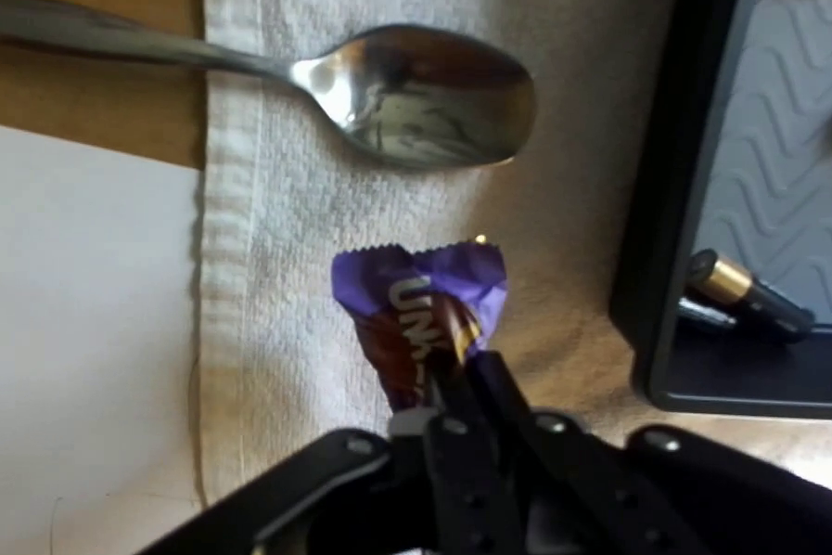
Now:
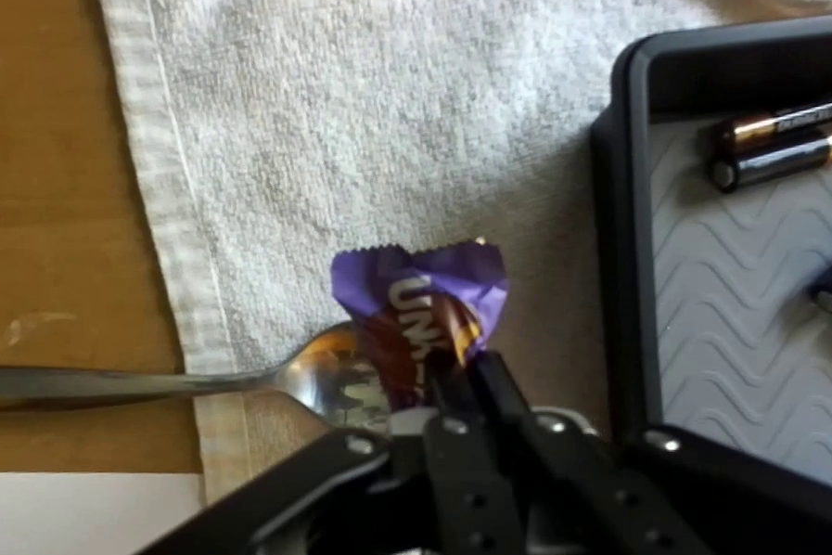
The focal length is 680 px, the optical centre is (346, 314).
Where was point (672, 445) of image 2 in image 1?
on the gripper
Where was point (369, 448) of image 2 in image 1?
on the gripper
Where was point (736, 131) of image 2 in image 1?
out of view
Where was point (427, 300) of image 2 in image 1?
moved
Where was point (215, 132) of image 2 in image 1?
out of view
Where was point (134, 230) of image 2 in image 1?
out of view
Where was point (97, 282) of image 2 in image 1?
out of view
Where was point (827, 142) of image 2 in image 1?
out of view
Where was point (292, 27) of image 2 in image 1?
out of view
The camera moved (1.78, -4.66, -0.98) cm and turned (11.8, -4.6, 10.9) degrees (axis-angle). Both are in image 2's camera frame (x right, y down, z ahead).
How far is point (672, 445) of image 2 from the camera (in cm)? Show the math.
In image 1: it moves with the camera, so can't triangulate
Estimated depth ≈ 11.8 cm
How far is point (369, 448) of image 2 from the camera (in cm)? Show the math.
In image 1: it moves with the camera, so can't triangulate
Estimated depth ≈ 11.9 cm
